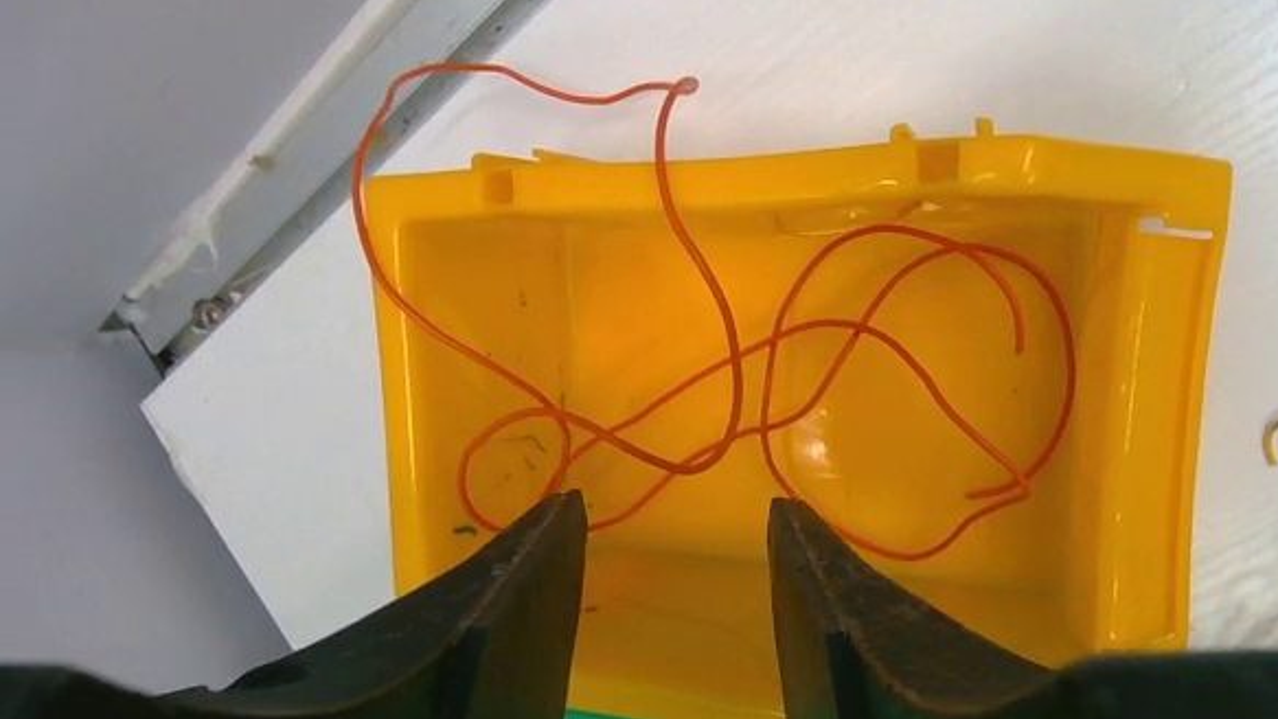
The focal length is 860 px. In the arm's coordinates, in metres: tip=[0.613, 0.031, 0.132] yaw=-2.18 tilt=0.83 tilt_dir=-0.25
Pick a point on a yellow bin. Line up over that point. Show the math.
Yellow bin: at (1143, 426)
Going straight down, the gripper lands at: (816, 428)
Gap right in the picture ≈ 0.080 m
Gap up in the picture ≈ 0.009 m
Picture right, in the arm's axes = (cos(yaw), sin(yaw)) = (cos(-2.18), sin(-2.18)) = (-0.572, -0.820)
Picture up, in the arm's axes = (-sin(yaw), cos(yaw)) = (0.820, -0.572)
Move = gap right * picture right + gap up * picture up = 0.080 * (-0.572, -0.820) + 0.009 * (0.820, -0.572) = (-0.038, -0.071) m
Target = tip + move = (0.613, 0.031) + (-0.038, -0.071) = (0.575, -0.040) m
Length of the move = sqrt((-0.038)^2 + (-0.071)^2) = 0.081 m
Lined up already (within 0.02 m)? 0.081 >= 0.02, so no
